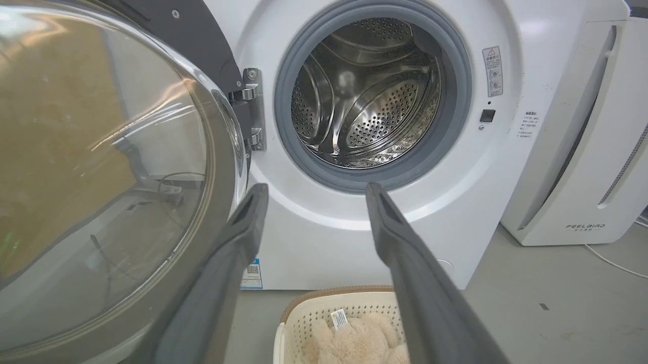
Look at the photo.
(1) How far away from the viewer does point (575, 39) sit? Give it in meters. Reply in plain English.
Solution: From the viewpoint of this photo, point (575, 39) is 0.347 meters away.
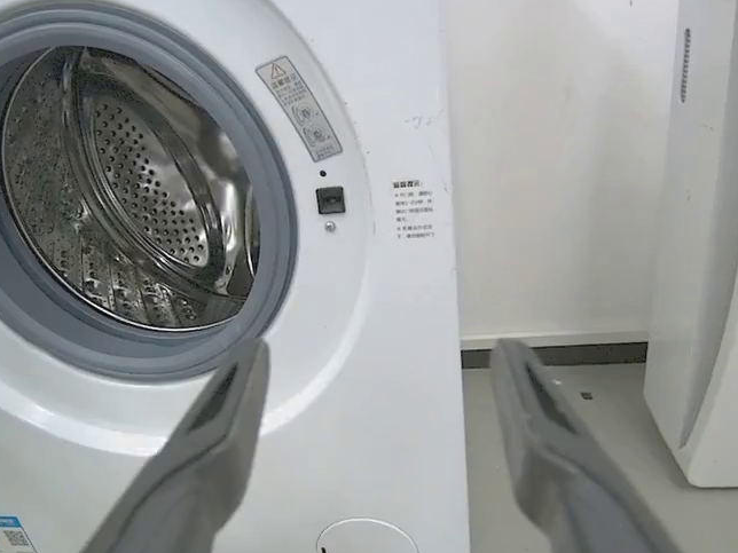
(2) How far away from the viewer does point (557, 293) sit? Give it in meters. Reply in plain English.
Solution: From the viewpoint of this photo, point (557, 293) is 0.983 meters away.
